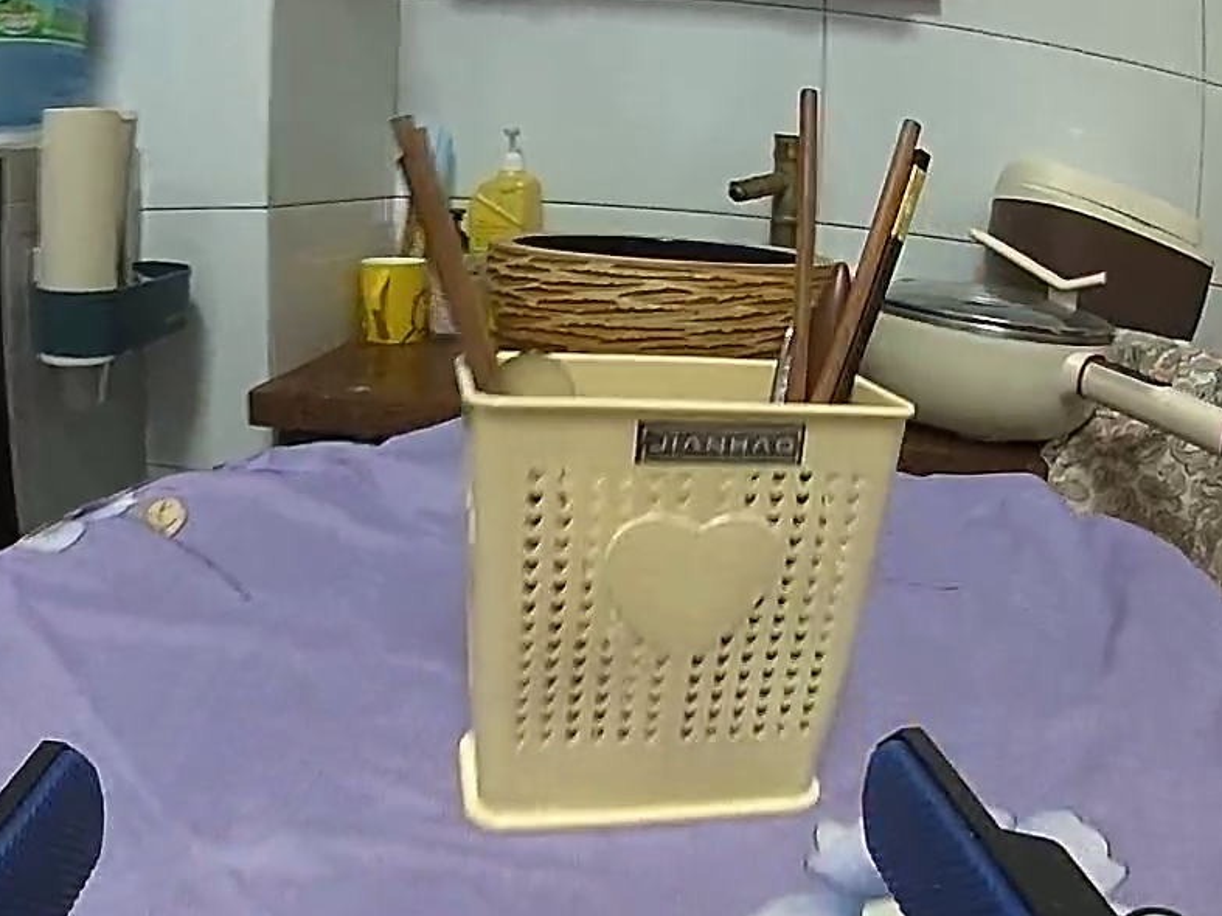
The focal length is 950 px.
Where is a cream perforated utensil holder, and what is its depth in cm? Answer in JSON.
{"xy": [671, 528], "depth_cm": 28.3}
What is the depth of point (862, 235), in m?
1.20
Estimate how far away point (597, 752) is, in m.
0.31
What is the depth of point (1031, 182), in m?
0.97
